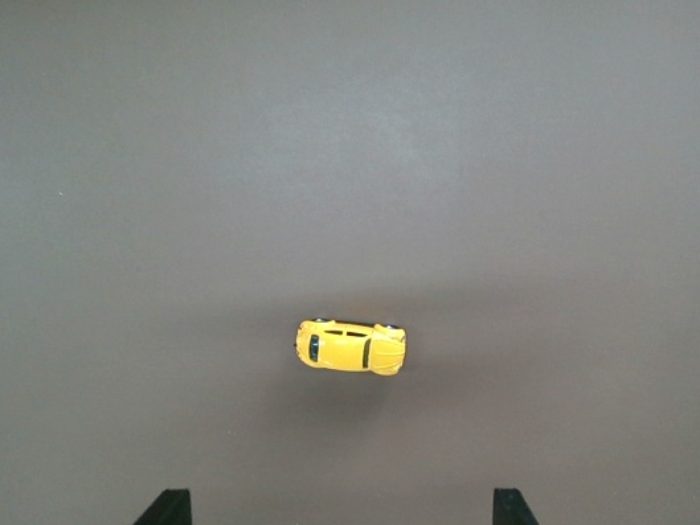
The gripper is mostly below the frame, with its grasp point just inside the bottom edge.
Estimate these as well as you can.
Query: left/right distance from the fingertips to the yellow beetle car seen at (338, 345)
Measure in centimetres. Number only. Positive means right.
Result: -2.5
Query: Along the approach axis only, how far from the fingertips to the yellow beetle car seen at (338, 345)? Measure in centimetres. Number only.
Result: 31.4
